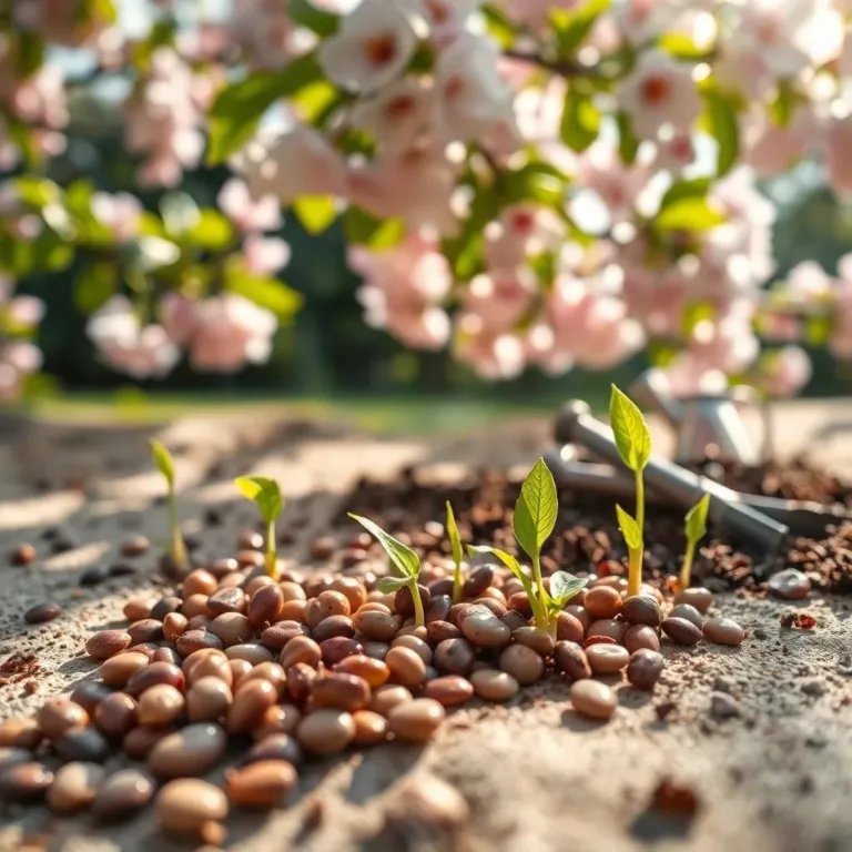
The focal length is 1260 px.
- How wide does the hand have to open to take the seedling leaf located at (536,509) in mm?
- About 10 millimeters.
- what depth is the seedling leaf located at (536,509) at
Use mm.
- It's about 316 millimeters away.
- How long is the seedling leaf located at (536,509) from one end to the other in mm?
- I'd guess 25 millimeters.
